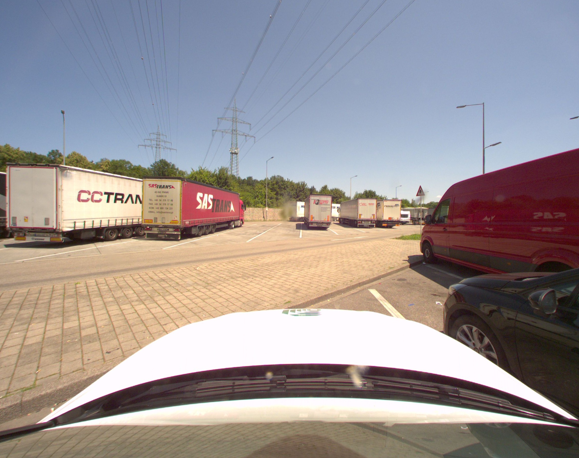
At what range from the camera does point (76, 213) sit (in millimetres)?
12674

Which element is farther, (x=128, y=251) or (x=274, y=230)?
(x=274, y=230)

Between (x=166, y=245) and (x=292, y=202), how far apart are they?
36101 mm

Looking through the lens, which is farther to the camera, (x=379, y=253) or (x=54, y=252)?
(x=54, y=252)

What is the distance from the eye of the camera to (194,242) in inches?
603

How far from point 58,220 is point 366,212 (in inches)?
1144

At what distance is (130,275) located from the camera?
5.85 m

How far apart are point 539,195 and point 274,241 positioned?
42.9ft

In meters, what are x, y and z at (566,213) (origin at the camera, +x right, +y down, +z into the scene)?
(4.13, -0.23, 3.39)

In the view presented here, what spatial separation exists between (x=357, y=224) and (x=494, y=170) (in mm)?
28951

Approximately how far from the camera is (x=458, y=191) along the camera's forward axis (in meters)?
6.23

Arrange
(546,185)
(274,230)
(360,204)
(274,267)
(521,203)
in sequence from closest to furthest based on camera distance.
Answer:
(546,185), (521,203), (274,267), (274,230), (360,204)

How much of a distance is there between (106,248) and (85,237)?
2.18 meters

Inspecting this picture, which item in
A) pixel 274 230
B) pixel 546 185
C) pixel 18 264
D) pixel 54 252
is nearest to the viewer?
pixel 546 185

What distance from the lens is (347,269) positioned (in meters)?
6.72

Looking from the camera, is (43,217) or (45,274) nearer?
(45,274)

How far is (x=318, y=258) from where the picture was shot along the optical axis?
8.26 metres

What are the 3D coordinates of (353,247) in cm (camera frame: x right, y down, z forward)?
(305, 84, 1127)

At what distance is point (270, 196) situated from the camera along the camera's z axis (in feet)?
175

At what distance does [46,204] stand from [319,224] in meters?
21.3

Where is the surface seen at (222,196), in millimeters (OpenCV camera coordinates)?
(-6268, -3045, 22785)

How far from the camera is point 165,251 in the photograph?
1144cm

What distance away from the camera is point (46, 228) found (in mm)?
11966
